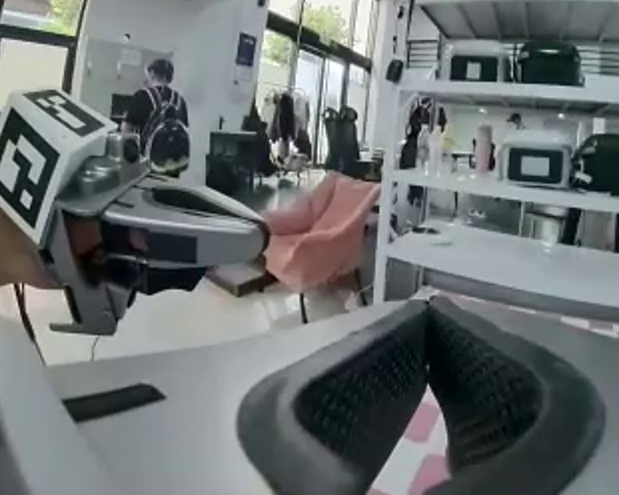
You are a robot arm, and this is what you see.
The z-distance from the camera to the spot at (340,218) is 86.3 in.
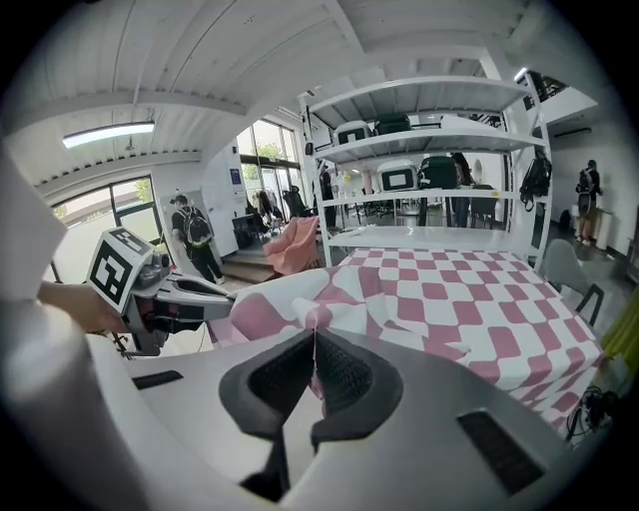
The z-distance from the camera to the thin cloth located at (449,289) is 13.6 in.
